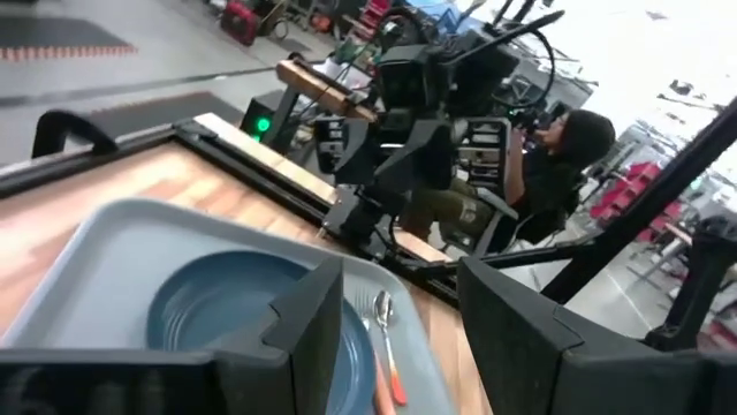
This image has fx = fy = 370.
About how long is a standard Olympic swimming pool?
50 metres

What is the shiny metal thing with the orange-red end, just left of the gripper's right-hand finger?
It's a spoon with an orange-red handle.

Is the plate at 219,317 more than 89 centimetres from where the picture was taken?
No

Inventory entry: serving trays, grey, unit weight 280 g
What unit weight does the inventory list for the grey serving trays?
The inventory lists a unit weight of 280 g.

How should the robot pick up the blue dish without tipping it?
It should grip the dish gently by its rim and keep it level while lifting.

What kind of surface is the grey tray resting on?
A light wooden tabletop

